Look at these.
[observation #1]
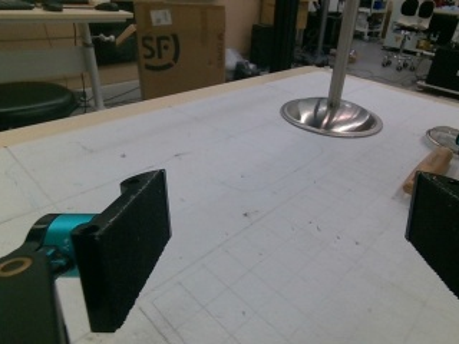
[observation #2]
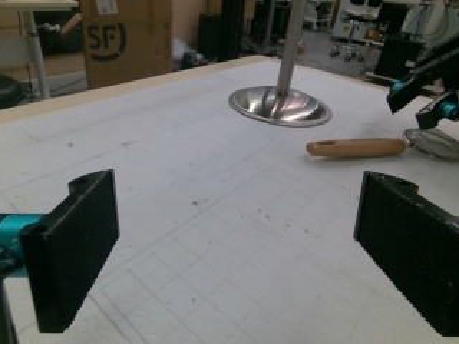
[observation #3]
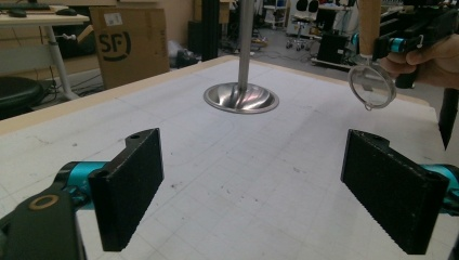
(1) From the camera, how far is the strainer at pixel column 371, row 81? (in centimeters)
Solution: 32.7 centimetres.
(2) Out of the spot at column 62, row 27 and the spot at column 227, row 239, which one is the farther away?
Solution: The spot at column 62, row 27.
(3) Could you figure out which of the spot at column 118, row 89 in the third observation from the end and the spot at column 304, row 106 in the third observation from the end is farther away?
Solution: The spot at column 118, row 89 in the third observation from the end.
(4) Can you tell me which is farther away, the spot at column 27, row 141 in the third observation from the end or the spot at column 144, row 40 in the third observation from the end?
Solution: The spot at column 144, row 40 in the third observation from the end.
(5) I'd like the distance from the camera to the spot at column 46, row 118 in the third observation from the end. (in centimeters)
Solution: 100.3 centimetres.
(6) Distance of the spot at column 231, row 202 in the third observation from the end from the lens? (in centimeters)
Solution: 26.6 centimetres.
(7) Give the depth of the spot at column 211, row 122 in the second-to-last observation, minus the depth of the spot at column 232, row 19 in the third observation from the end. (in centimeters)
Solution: -259.4 centimetres.
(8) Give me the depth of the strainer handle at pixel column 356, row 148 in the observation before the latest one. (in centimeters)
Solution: 33.9 centimetres.
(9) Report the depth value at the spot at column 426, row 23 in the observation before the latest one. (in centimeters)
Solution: 295.2 centimetres.
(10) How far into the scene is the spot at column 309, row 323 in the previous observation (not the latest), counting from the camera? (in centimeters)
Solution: 17.4 centimetres.
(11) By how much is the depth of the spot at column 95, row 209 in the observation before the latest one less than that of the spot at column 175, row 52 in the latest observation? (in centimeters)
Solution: 237.5 centimetres.
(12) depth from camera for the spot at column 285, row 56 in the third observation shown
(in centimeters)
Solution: 335.5 centimetres.
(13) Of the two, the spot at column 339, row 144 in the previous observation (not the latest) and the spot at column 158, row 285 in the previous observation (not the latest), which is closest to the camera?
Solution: The spot at column 158, row 285 in the previous observation (not the latest).
